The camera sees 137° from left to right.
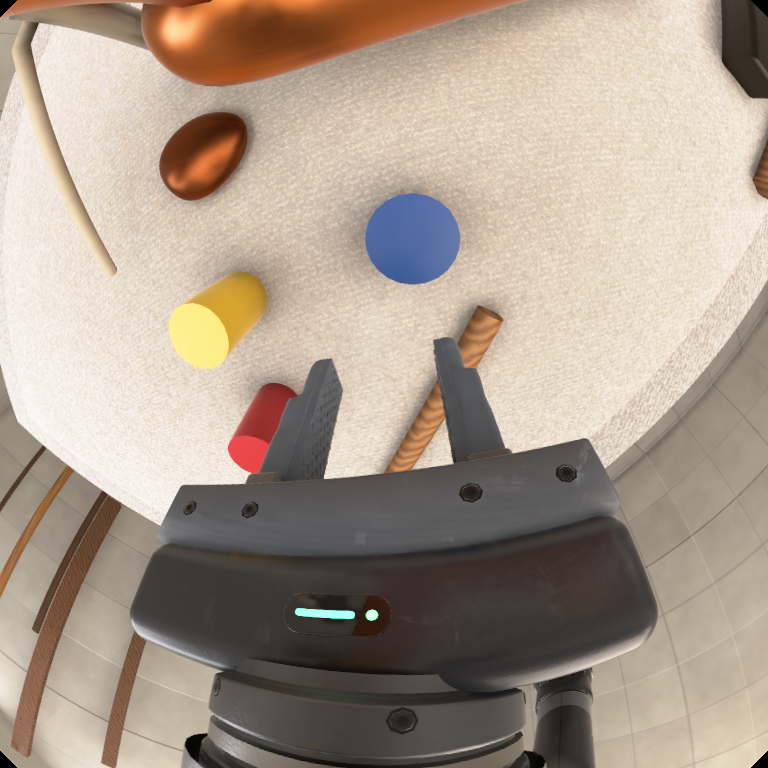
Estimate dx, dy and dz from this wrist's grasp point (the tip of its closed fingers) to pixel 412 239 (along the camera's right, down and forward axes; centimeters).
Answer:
(1.2, -5.7, -1.9)

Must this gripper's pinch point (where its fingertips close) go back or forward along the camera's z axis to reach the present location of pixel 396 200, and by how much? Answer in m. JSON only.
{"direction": "back", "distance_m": 0.029}

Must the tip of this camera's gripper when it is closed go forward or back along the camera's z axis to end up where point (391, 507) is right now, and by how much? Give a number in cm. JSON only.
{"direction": "back", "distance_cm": 9.3}

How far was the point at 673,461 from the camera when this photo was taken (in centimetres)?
122.6

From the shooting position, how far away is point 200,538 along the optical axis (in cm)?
6.2

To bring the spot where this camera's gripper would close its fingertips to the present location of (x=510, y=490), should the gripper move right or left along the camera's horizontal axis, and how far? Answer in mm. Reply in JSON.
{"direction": "right", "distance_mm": 24}

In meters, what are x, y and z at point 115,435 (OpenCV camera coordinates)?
(-0.365, 0.070, 0.324)

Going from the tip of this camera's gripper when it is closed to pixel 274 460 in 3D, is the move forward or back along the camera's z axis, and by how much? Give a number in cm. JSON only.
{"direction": "back", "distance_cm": 5.5}

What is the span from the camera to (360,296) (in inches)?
8.68

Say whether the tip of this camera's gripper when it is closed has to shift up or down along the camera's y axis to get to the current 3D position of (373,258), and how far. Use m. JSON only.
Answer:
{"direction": "up", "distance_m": 0.050}

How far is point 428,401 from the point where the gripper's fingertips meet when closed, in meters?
0.110

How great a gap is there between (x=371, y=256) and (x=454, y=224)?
4.1 centimetres

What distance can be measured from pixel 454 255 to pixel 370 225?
0.041 metres

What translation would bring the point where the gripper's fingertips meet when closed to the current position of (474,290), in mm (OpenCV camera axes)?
(63, -57, 60)

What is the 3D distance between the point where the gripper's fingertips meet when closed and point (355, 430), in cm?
14.9

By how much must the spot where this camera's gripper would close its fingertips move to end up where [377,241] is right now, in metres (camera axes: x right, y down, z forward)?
(-0.004, -0.056, -0.018)

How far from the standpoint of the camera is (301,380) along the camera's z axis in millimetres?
263

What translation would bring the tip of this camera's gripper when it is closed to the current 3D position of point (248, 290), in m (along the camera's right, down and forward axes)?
(-0.092, -0.054, 0.042)

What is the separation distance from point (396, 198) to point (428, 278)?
4.1 cm

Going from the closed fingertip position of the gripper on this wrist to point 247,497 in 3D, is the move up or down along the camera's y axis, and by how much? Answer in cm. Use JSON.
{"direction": "down", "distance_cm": 3.7}
